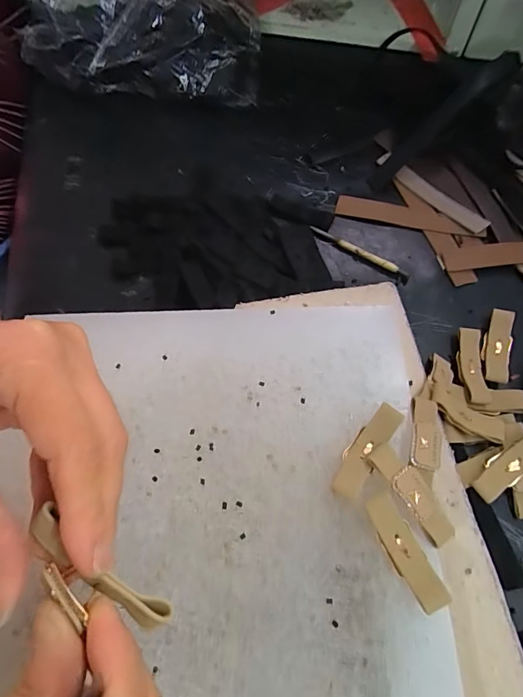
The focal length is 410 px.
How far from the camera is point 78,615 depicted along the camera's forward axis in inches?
5.13

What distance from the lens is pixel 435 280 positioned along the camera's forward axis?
346 millimetres

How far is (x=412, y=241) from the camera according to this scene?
359 millimetres

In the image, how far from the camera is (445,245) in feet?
1.18

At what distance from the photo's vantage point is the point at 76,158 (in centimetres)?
39.7

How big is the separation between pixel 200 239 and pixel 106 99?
230mm

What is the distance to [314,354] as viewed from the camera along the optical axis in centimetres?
27.1

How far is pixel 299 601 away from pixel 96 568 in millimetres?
126

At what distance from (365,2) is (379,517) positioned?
54.9cm

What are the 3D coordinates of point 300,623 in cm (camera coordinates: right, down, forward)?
(2.0, 14.1, 21.1)

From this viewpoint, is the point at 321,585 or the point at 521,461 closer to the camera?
the point at 321,585

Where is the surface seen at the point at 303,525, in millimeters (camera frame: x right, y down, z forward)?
(23, 99, 228)

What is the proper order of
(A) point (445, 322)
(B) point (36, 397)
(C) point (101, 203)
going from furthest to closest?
(C) point (101, 203), (A) point (445, 322), (B) point (36, 397)

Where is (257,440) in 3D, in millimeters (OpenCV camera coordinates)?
(-2, 56, 248)

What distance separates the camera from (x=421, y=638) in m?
0.21

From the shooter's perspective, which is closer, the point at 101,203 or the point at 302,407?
the point at 302,407

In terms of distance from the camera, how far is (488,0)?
1.339 feet

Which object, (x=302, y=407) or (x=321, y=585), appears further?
(x=302, y=407)

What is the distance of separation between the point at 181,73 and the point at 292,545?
43.2 centimetres

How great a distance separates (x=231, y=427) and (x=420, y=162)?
30.6 cm

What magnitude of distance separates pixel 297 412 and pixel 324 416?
1.7 centimetres

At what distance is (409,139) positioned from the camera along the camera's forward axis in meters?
0.39

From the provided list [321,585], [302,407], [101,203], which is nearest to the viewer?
[321,585]
